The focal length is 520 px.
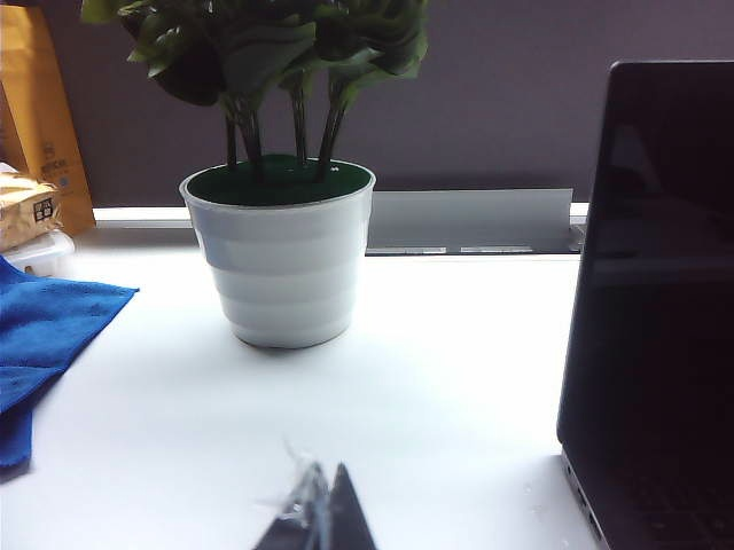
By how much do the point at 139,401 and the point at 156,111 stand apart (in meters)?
0.444

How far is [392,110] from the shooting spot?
673 millimetres

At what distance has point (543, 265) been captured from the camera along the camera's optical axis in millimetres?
590

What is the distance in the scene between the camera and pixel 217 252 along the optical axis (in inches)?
15.66

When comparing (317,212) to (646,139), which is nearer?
(646,139)

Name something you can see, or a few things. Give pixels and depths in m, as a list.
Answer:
- blue cloth [46, 332]: 0.442 m
- green plant [281, 269]: 0.391 m

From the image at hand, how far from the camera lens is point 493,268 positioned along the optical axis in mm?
582

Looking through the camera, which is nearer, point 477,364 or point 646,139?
point 646,139

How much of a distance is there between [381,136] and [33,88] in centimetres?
42.0

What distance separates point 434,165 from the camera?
2.314ft

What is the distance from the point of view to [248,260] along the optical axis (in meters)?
0.391

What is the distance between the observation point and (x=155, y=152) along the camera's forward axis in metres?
0.703

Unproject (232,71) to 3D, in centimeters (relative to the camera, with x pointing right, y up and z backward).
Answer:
(-9.3, 13.2, -33.7)

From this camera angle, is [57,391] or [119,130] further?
[119,130]

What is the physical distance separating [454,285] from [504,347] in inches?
4.78

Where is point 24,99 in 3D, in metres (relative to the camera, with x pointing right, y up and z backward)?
(-0.408, 0.206, -0.604)

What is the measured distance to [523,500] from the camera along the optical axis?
0.961 ft

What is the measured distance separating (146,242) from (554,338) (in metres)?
0.513
